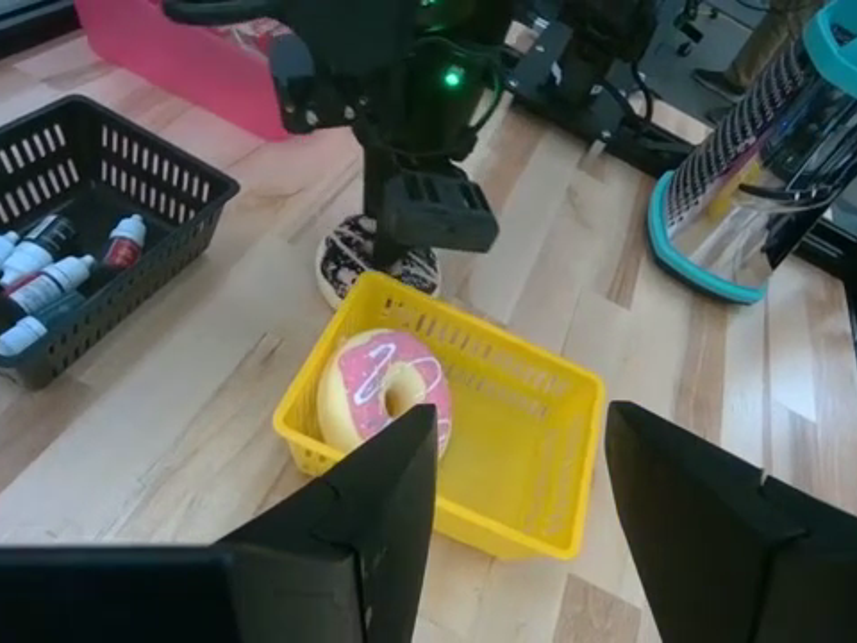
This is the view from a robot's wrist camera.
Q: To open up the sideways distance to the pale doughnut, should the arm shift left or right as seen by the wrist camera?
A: right
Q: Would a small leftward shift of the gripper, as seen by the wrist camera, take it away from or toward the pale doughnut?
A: toward
